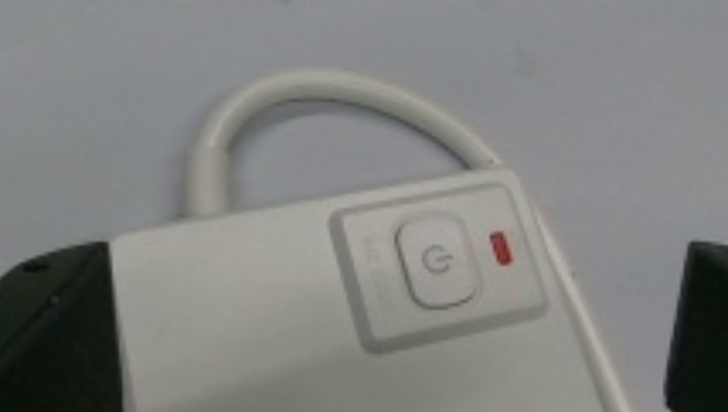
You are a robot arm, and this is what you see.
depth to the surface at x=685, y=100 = 7.8 inches
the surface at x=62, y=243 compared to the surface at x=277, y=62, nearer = The surface at x=62, y=243
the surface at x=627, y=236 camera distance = 7.0 inches
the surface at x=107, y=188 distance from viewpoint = 6.5 inches
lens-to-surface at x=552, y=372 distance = 5.5 inches
